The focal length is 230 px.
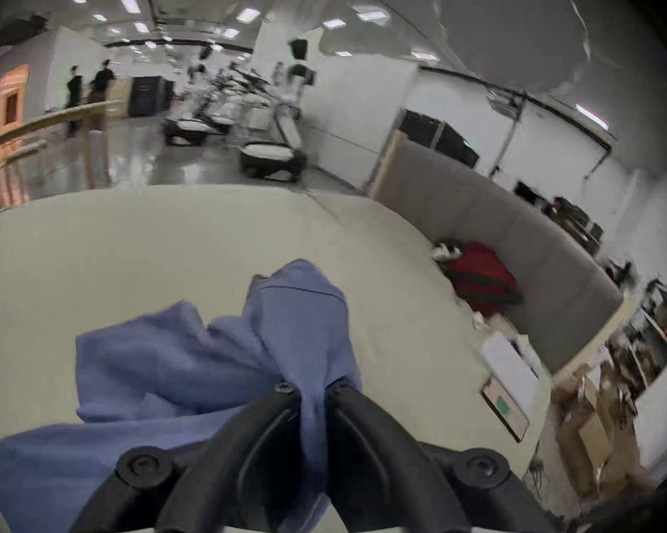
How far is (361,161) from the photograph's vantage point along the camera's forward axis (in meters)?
2.548

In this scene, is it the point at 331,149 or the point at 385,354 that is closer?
the point at 385,354

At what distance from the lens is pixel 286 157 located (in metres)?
2.049

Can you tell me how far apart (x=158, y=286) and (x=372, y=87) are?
289.6 centimetres

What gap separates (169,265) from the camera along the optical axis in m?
0.367

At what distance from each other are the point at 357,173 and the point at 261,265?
2470 millimetres

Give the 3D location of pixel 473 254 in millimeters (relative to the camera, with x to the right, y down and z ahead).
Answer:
(454, -39, 660)

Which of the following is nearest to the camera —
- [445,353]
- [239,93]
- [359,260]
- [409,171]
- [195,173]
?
[445,353]

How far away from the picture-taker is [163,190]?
59.1 cm

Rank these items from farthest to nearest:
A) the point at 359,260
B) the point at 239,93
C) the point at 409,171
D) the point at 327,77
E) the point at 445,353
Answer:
the point at 239,93
the point at 327,77
the point at 409,171
the point at 359,260
the point at 445,353

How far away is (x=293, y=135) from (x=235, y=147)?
1.439 m

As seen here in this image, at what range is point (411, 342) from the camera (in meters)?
0.431

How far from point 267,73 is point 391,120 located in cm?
363.1

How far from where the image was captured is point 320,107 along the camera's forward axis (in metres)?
2.720

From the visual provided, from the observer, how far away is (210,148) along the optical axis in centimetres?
271.8

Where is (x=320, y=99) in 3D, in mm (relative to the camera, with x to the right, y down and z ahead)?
(-133, -2338, 2685)

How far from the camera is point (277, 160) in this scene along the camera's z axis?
2006mm

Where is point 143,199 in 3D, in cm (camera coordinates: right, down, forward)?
(-56.2, -20.8, 51.2)

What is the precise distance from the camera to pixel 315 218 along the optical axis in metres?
0.731

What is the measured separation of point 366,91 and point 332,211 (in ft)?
7.729

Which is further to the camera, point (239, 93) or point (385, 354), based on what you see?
point (239, 93)

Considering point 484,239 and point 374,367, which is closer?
point 374,367

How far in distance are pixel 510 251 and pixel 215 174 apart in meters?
2.351
